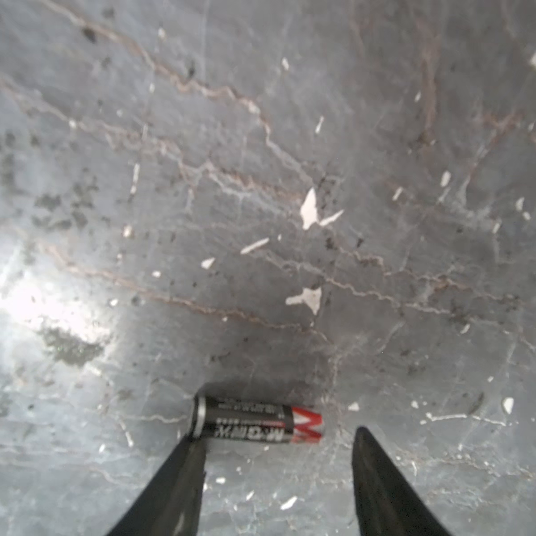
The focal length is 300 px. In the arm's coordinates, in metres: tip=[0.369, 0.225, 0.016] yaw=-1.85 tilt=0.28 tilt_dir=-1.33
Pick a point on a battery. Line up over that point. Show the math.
Battery: pixel (222, 417)
Where the gripper would land: (276, 437)
Error right in the image ≈ -0.016 m
Error up in the image ≈ 0.009 m
Image right, in the arm's axes = (cos(yaw), sin(yaw)) = (cos(-1.85), sin(-1.85)) = (-0.276, -0.961)
Image up, in the arm's axes = (-sin(yaw), cos(yaw)) = (0.961, -0.276)
Move = error right · image right + error up · image up = -0.016 · (-0.276, -0.961) + 0.009 · (0.961, -0.276) = (0.013, 0.013) m
Target = tip + move = (0.369, 0.225) + (0.013, 0.013) = (0.382, 0.238) m
Length of the move = √(0.013² + 0.013²) = 0.018 m
Lined up already (within 0.02 m)? 0.018 < 0.02, so yes
